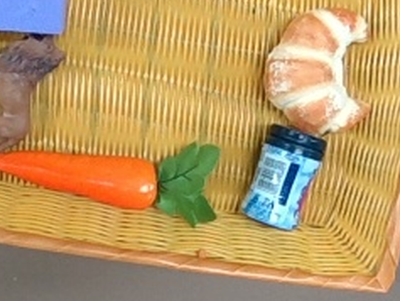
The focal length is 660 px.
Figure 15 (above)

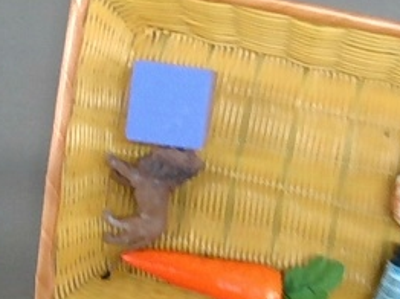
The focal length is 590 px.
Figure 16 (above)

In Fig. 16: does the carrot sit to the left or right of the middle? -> Right
